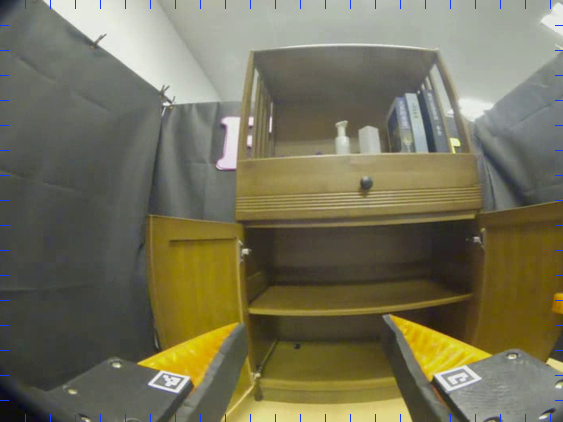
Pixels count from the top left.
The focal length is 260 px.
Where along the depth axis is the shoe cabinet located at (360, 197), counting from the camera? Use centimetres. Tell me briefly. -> Looks like 24.5 cm.
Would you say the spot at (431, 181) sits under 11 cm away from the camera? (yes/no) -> No
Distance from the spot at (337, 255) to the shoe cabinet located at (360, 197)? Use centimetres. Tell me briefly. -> I'd say 26.5 cm.
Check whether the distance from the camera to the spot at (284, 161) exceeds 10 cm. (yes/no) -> Yes
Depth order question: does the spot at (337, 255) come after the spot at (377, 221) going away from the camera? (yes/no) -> Yes
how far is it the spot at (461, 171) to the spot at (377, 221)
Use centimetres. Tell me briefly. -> My estimate is 11.8 cm.
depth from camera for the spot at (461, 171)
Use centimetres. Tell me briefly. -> It's about 22.5 cm away.
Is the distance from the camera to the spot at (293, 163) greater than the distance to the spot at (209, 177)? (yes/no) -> No
